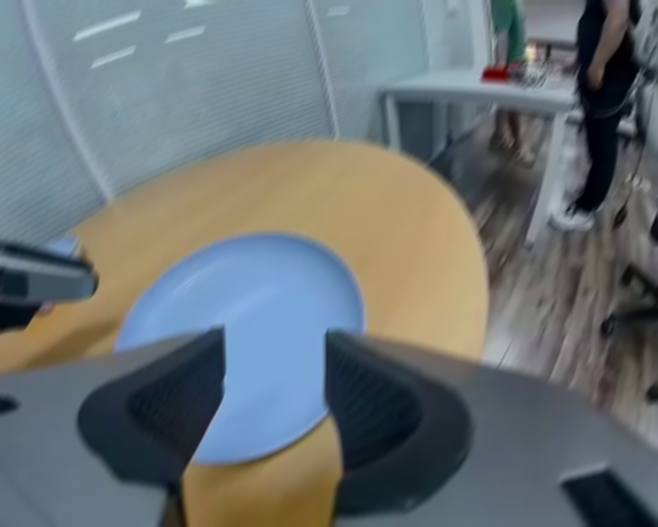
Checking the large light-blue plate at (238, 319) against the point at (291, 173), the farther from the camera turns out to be the point at (291, 173).
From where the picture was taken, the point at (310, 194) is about 0.472 m away.
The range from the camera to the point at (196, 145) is 0.819 m.
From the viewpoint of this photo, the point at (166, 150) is 0.746 m away.
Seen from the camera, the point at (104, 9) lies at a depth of 0.316 m.
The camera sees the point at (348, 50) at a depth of 1.082 m.
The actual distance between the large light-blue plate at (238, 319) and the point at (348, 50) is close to 1.489 m.
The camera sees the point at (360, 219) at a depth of 0.394 m.
